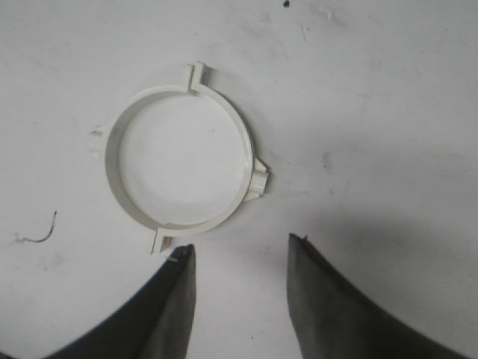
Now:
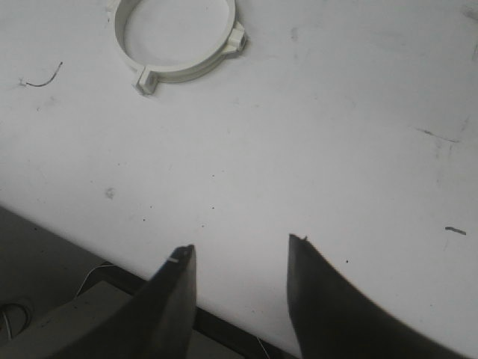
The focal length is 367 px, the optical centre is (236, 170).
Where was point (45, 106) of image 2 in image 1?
[53, 266]
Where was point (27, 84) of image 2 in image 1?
[25, 239]
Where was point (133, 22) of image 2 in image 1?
[127, 154]
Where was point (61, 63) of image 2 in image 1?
[55, 212]
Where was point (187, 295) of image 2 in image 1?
on the gripper
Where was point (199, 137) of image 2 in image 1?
[231, 297]
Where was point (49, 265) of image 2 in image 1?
hidden
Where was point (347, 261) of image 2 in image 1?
out of view
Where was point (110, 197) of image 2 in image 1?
out of view
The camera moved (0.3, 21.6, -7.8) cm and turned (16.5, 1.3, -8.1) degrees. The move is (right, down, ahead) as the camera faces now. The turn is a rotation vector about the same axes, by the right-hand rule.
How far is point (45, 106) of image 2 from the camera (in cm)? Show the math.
In image 1: (53, 266)
Lens distortion: small
Without the rotation = (53, 266) rotated by (-16.5, -1.3, 8.1) degrees = (-2, 361)
Parallax in y = 361 - 106 = 255 px
Pixels from centre = 361 - 170 = 191 px
Depth = (focal length * move down - pixels from centre * move ahead) / parallax = (367 * 21.6 - 191 * (-7.8)) / 255 = (7927.2 - (-1489.8)) / 255 = 9417 / 255 = 36.9 cm
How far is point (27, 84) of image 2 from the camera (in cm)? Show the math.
In image 1: (25, 239)
Lens distortion: small
Without the rotation = (25, 239) rotated by (-16.5, -1.3, 8.1) degrees = (-23, 324)
Parallax in y = 324 - 84 = 240 px
Pixels from centre = 324 - 170 = 154 px
Depth = (focal length * move down - pixels from centre * move ahead) / parallax = (367 * 21.6 - 154 * (-7.8)) / 240 = (7927.2 - (-1201.2)) / 240 = 9128.4 / 240 = 38.0 cm
